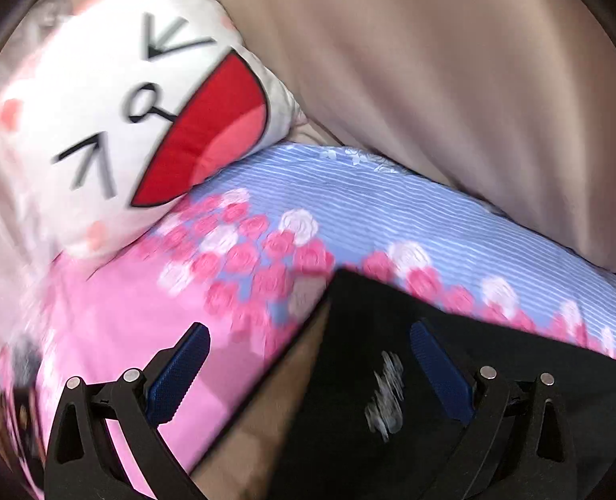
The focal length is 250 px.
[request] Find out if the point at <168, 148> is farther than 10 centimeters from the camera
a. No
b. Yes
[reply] b
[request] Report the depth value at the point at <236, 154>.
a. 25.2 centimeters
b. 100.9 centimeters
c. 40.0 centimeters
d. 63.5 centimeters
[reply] a
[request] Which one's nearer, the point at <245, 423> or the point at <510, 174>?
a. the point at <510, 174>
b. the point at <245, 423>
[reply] b
